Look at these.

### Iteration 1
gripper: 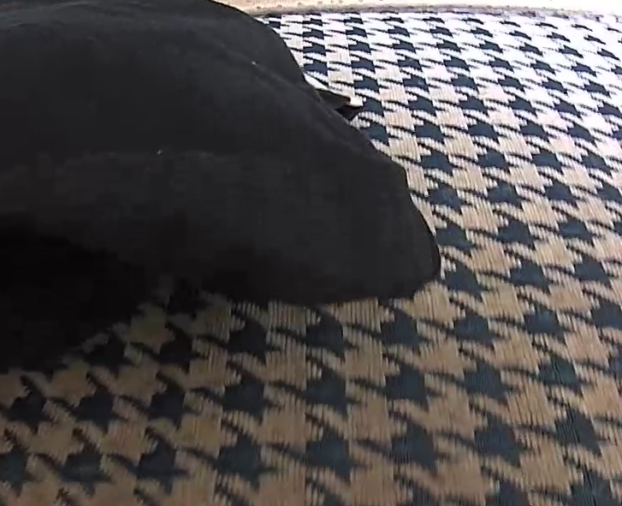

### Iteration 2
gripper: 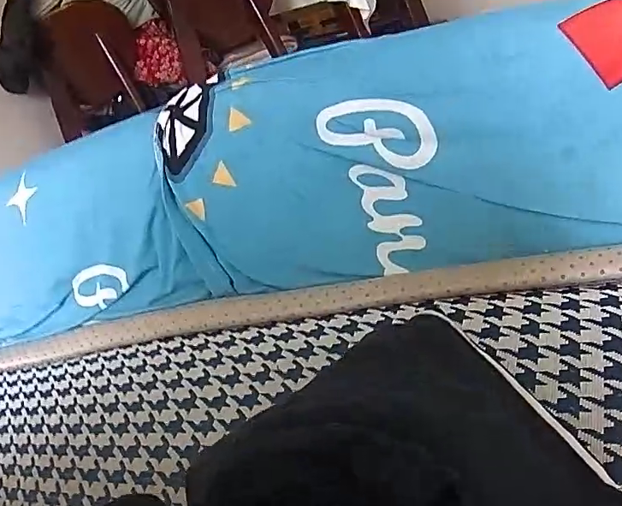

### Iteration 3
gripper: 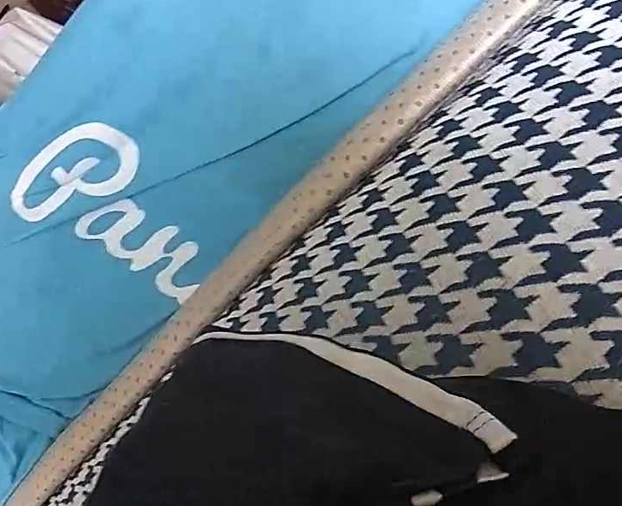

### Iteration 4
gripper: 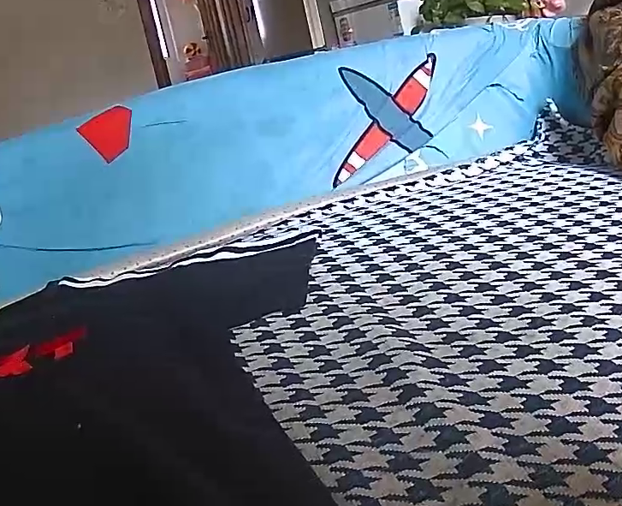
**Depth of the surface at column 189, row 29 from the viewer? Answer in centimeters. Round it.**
478 cm

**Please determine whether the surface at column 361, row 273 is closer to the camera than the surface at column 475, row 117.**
yes

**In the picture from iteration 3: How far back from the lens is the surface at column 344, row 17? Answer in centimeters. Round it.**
33 cm

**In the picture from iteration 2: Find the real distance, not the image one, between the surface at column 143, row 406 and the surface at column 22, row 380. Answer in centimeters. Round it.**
20 cm

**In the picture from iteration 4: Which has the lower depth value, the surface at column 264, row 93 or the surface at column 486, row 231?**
the surface at column 486, row 231

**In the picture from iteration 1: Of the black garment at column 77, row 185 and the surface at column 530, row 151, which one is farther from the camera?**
the surface at column 530, row 151

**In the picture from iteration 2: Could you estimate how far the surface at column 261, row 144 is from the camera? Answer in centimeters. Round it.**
49 cm

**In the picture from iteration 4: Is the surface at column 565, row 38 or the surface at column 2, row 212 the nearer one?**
the surface at column 2, row 212

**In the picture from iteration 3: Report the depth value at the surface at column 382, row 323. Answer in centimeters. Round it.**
25 cm

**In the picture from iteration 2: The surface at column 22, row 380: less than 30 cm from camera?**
no

